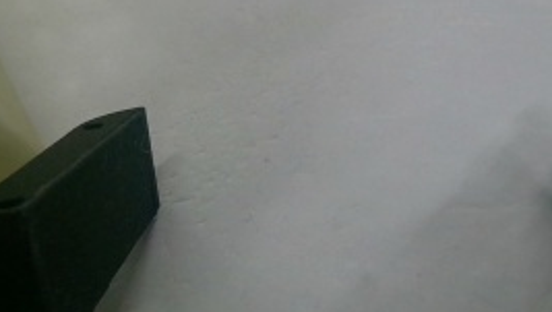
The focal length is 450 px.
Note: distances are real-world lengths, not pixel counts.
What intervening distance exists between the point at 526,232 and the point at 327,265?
4.4 centimetres

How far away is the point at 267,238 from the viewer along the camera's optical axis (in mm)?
98

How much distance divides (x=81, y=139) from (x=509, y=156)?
0.09m

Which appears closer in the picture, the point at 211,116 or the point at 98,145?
the point at 98,145

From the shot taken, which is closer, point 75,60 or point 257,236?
point 257,236

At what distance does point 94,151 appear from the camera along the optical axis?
2.94 inches

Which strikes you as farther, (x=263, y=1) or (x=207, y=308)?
(x=263, y=1)

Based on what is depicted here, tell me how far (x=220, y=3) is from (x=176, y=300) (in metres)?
0.08

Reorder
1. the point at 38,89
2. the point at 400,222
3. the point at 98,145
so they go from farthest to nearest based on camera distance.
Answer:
the point at 38,89, the point at 400,222, the point at 98,145

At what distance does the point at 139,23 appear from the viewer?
12.4cm

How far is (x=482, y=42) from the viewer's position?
0.11 m

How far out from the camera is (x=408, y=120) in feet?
0.35

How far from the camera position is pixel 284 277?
0.10 m

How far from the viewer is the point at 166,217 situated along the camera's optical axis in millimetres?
103

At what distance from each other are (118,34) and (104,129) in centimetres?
5.1

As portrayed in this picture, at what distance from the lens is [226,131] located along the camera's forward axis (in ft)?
0.36

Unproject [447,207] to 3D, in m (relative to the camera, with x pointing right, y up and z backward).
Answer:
(0.038, -0.012, -0.096)

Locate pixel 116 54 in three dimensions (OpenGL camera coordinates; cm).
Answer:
(-4.1, 2.6, -12.1)

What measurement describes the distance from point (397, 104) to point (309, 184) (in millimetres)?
30

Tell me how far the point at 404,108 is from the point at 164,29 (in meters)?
0.07

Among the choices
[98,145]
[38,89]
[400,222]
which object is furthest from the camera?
[38,89]

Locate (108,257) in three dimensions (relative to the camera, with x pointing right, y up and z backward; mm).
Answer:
(-28, -17, -79)

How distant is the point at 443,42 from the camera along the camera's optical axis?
11.3 centimetres
